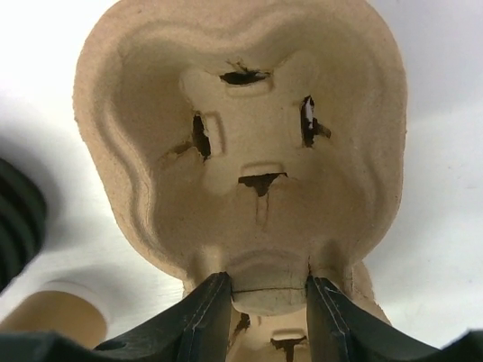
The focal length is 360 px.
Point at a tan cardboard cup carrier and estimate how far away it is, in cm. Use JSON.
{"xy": [242, 123], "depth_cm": 13.8}
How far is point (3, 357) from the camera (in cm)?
3.7
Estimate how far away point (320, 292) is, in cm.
11.7
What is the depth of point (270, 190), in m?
0.147
